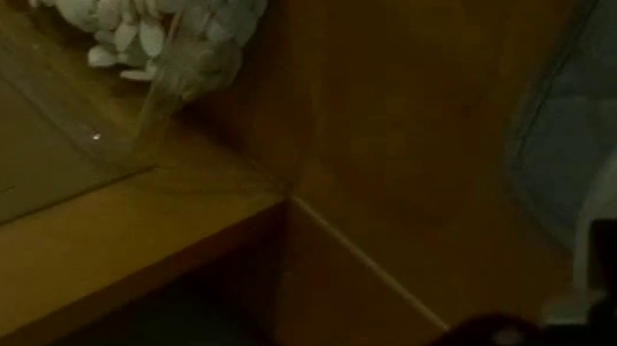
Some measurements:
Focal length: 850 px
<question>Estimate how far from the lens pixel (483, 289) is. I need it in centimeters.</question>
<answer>Its depth is about 37.5 cm.</answer>
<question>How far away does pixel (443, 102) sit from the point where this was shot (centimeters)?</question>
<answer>Looks like 36.0 cm.</answer>
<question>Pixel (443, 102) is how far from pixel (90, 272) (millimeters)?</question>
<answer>Best guess: 159 mm.</answer>
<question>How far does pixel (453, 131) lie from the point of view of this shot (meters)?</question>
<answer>Close to 0.361 m.</answer>
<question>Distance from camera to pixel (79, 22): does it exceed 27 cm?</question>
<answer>Yes</answer>
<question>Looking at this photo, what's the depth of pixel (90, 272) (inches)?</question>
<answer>Pixel (90, 272) sits about 14.5 in away.</answer>
